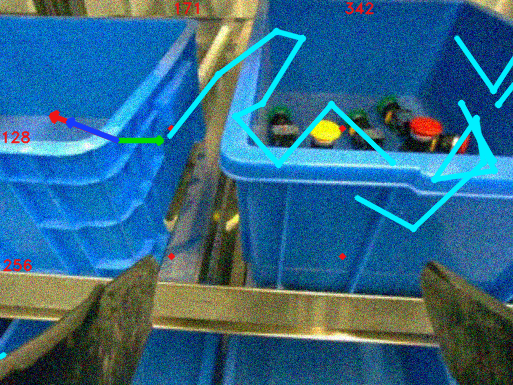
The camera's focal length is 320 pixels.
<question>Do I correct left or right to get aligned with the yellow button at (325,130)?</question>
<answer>Right.</answer>
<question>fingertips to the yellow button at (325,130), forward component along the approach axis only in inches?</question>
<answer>About 13.4 inches.</answer>
